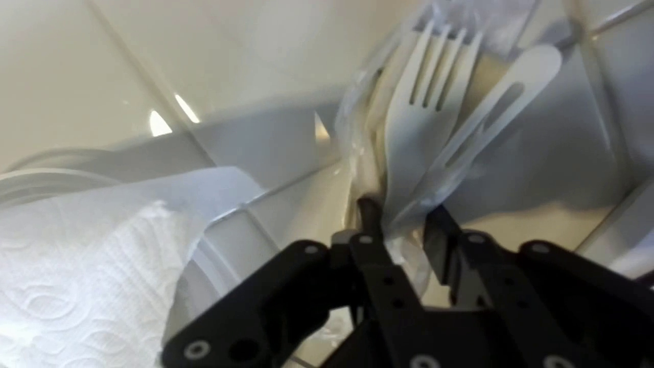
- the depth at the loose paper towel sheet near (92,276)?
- 13.7 cm
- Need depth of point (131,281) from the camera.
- 13.3 cm
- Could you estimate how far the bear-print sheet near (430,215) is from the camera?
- Not in frame
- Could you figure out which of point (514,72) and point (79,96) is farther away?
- Point (79,96)
